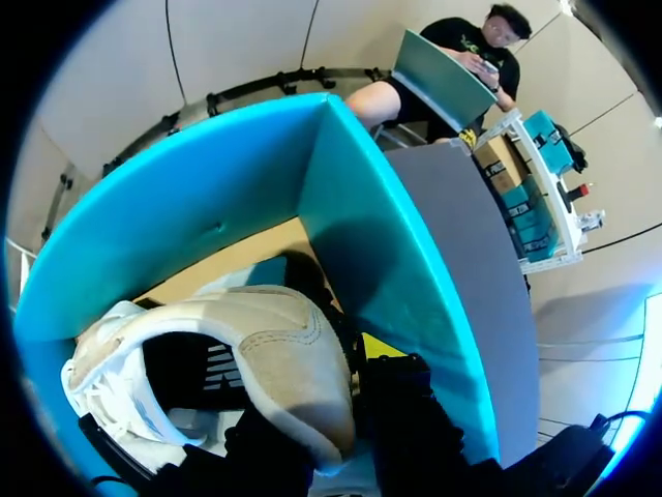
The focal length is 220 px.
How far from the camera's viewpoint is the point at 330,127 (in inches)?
3.26

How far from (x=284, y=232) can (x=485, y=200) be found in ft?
1.042

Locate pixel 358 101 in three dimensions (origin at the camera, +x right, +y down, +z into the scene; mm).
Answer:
(44, -521, 611)

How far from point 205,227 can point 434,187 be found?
0.271 m

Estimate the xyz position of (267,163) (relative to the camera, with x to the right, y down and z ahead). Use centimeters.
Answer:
(-4.0, -4.7, 9.9)

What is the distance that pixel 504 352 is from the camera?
254 millimetres

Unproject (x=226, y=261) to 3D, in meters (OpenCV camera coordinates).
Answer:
(-0.106, 0.006, 0.172)

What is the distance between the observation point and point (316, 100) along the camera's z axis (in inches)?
2.88

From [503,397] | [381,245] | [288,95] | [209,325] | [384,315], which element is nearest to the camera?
[209,325]

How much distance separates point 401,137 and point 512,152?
756 mm

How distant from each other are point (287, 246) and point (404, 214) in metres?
0.141

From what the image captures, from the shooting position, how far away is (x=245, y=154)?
8.4cm

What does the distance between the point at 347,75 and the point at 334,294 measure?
6.280 feet

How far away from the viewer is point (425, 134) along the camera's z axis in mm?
1366

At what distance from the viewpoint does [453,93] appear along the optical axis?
1.660 feet

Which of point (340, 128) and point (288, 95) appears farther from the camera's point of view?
point (288, 95)

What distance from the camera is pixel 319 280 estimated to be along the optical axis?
19.5 cm

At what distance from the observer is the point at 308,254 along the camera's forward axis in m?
0.196

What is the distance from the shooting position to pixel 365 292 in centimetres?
12.9

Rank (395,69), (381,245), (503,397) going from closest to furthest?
1. (381,245)
2. (503,397)
3. (395,69)

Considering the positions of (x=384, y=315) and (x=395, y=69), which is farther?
(x=395, y=69)

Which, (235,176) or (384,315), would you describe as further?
(384,315)

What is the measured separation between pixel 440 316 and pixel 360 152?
6.7 centimetres
